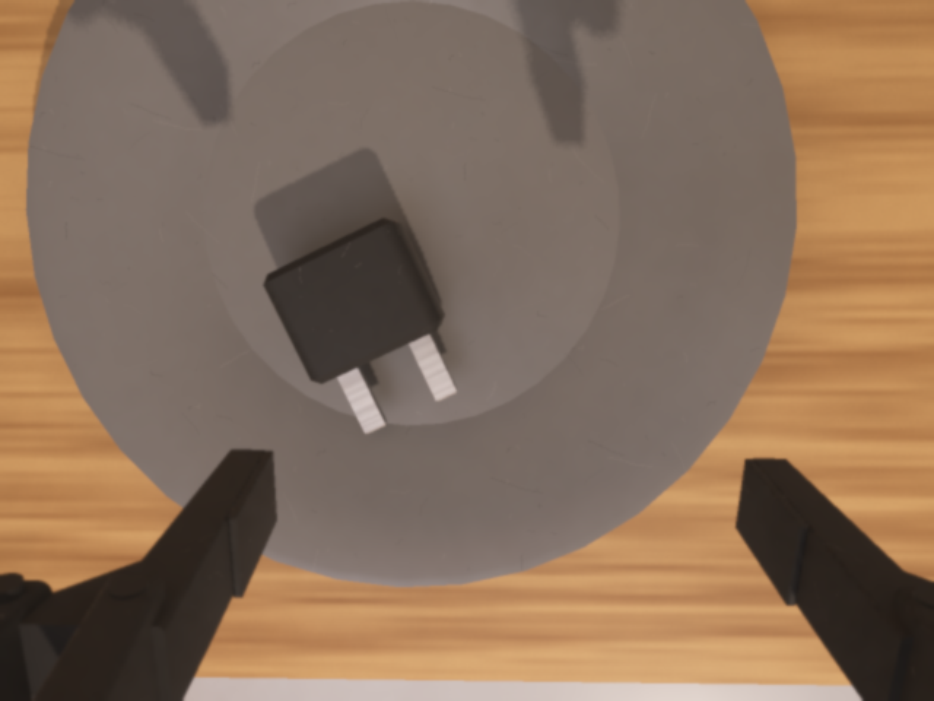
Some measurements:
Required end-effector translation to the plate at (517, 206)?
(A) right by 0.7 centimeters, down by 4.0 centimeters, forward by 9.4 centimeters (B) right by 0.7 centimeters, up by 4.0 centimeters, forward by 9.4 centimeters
B
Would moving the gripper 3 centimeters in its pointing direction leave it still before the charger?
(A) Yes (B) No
A
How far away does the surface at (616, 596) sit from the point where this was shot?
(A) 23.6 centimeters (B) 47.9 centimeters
A
